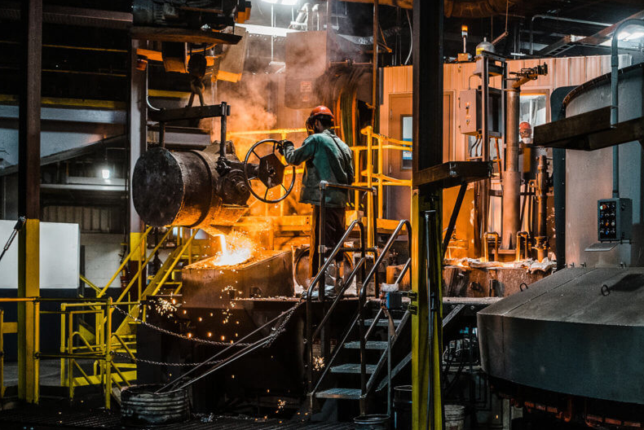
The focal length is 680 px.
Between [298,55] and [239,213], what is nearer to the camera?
[239,213]

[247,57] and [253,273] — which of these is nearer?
[253,273]

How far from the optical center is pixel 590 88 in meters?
6.29

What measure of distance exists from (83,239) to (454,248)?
493 inches

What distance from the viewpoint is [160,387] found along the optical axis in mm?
7422

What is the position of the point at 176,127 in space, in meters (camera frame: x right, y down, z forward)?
(-3.27, -1.97, 15.23)

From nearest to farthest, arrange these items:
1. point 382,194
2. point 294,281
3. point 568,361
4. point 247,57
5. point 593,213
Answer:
point 568,361 < point 593,213 < point 294,281 < point 382,194 < point 247,57

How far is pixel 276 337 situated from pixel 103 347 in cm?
523

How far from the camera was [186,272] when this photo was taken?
28.6 ft

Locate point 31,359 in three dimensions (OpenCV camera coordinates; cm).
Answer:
(-365, 182, 853)

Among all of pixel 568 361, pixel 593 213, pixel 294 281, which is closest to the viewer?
pixel 568 361

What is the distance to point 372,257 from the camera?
8.75 m

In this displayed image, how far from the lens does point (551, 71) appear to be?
1406 cm

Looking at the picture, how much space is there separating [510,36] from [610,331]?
14.0 metres

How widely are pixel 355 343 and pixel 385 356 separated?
52 centimetres

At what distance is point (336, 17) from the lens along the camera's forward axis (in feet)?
53.0

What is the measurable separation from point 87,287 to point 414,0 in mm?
16823

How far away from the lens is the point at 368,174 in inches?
410

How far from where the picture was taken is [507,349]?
5.84m

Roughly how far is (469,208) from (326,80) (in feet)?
13.2

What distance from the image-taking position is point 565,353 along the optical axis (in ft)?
17.1

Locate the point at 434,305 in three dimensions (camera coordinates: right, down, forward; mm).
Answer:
(822, 662, 4941)

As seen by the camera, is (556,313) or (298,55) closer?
(556,313)
